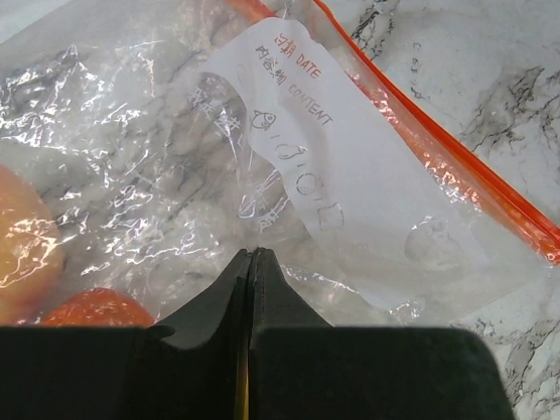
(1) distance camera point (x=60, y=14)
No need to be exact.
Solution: About 21 centimetres
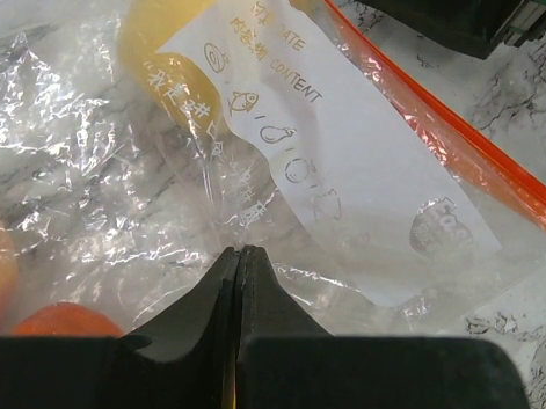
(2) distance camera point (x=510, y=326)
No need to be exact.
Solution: About 24 centimetres
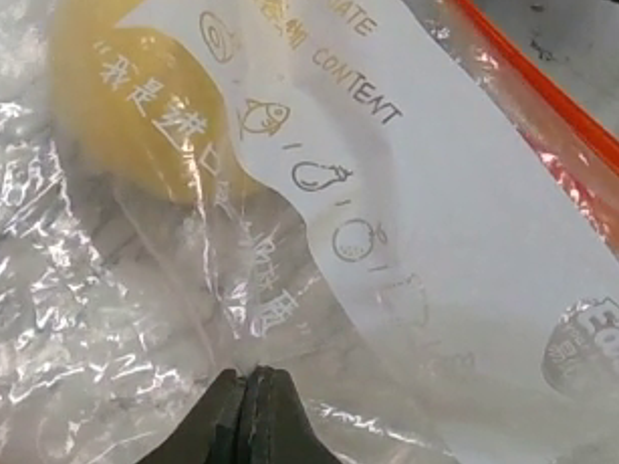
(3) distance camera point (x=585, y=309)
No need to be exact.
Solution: About 15 centimetres
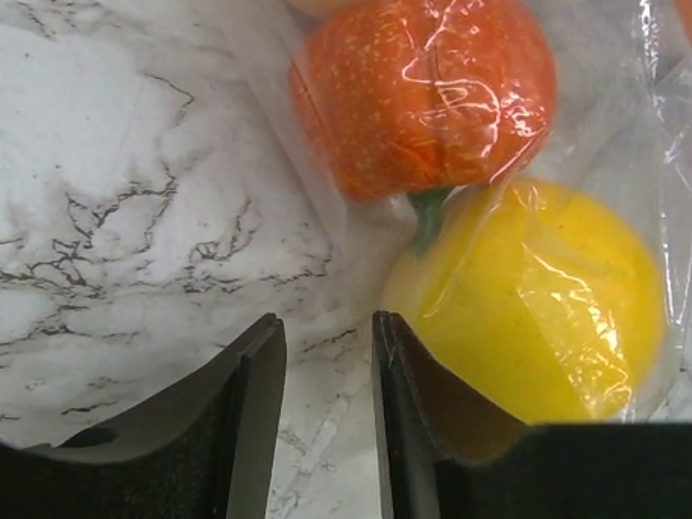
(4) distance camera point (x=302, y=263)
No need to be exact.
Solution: About 20 centimetres
